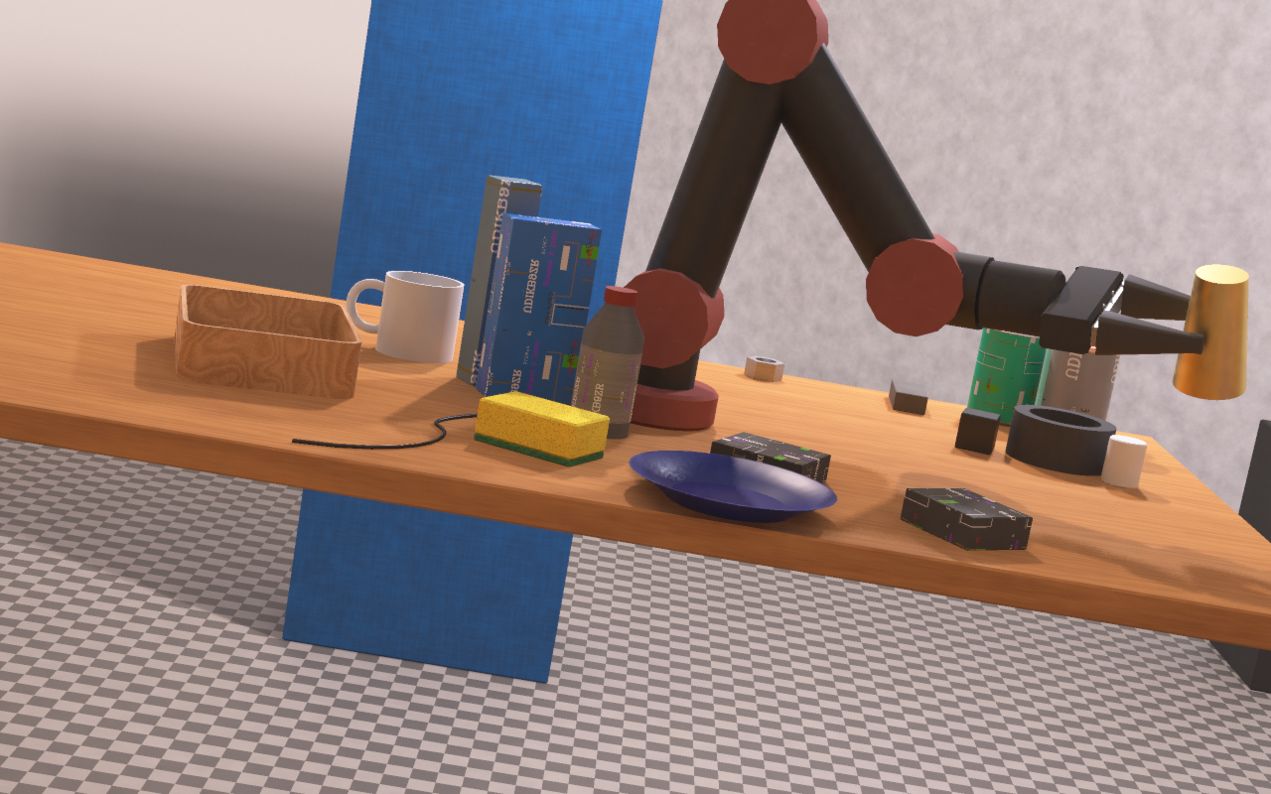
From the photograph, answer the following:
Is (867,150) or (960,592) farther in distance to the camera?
(867,150)

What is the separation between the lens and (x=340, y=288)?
3.37m

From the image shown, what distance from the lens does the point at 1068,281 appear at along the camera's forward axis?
75.89 inches

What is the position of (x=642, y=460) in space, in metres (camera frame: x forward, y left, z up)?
(1.696, -0.006, -0.054)

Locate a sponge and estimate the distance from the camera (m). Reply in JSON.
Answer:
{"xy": [541, 429], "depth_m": 1.714}

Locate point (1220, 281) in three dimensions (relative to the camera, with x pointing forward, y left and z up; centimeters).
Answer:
(182.0, -53.4, 10.6)

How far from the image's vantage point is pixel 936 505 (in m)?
1.69

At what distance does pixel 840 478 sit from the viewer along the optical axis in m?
1.84

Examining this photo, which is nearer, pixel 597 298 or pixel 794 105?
pixel 794 105

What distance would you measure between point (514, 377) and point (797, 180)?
4733 millimetres

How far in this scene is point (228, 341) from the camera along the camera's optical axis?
5.843ft

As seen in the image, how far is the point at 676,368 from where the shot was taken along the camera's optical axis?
1.94 metres

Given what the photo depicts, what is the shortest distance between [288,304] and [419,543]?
1.50 metres

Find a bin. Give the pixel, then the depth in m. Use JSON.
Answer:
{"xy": [265, 350], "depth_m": 1.790}

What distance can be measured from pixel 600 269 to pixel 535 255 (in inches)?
56.87

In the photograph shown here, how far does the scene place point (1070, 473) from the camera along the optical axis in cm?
204.8

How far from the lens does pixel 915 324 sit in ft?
6.34

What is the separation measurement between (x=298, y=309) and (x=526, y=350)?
24.4cm

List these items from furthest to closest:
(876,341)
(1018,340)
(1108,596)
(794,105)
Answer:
1. (876,341)
2. (1018,340)
3. (794,105)
4. (1108,596)
